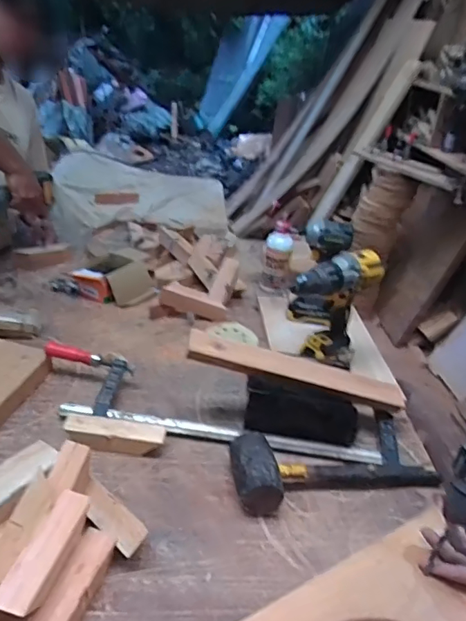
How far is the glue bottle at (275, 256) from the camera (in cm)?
131.8
